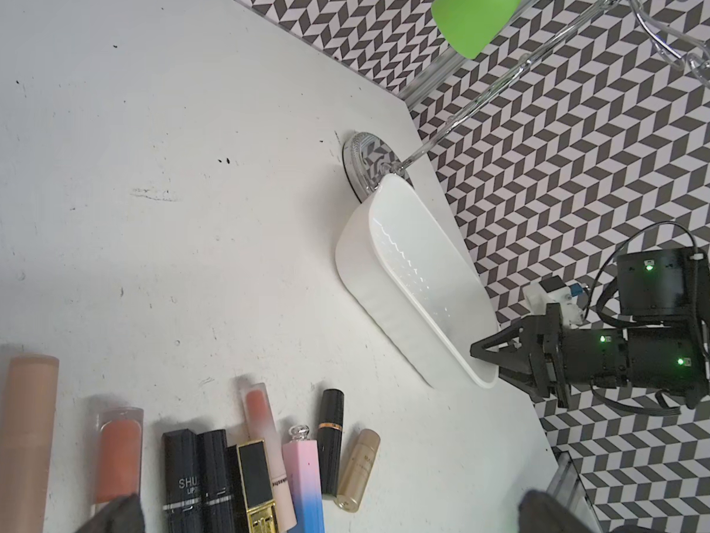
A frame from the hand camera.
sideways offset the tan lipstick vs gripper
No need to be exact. 14 centimeters left
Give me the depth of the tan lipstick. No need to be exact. 19 centimeters
